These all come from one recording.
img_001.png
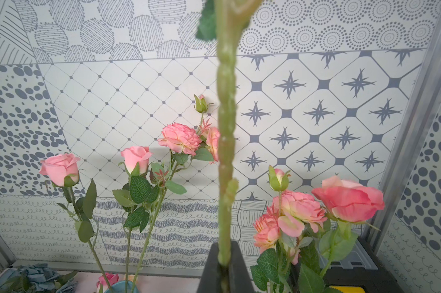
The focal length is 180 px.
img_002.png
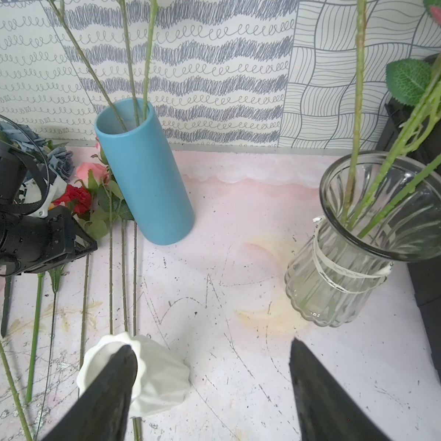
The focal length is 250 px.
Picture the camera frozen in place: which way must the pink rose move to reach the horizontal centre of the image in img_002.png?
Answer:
right
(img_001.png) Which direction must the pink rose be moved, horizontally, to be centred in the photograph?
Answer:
right
